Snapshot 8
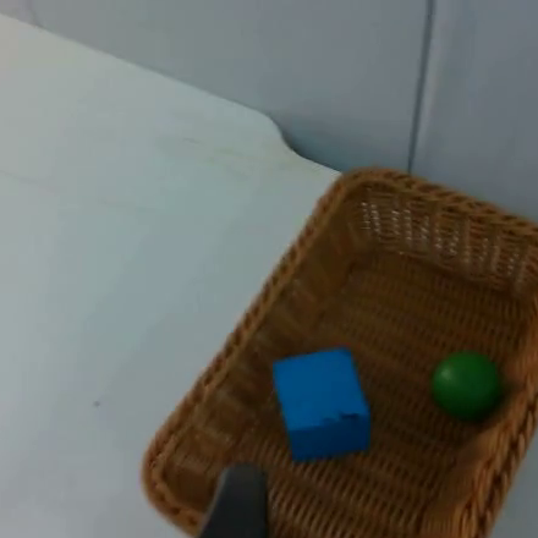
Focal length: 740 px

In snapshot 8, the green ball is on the right.
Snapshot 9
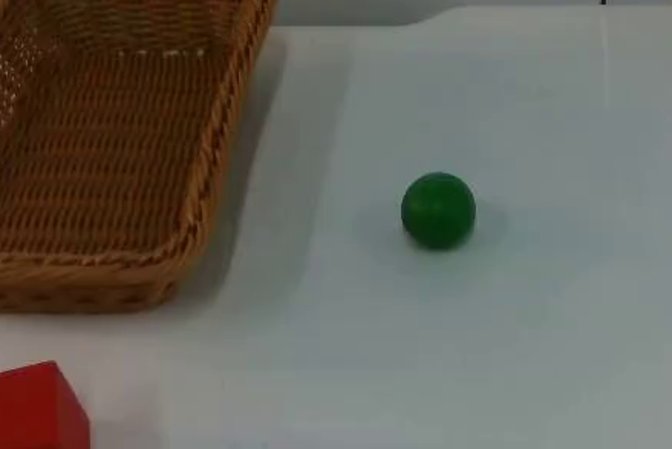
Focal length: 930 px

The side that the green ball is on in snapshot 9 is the right.
